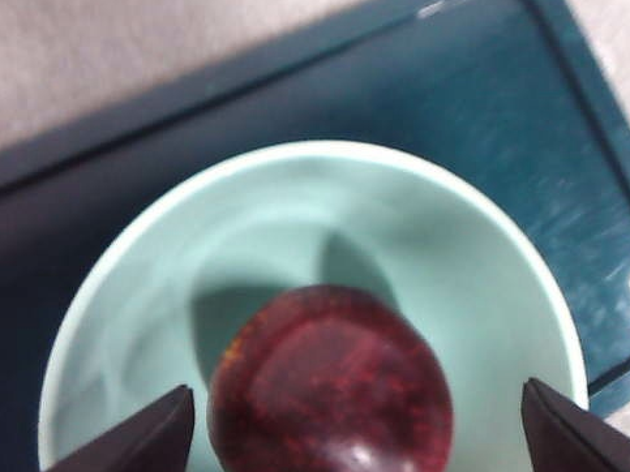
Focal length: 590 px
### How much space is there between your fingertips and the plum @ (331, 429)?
1.2 cm.

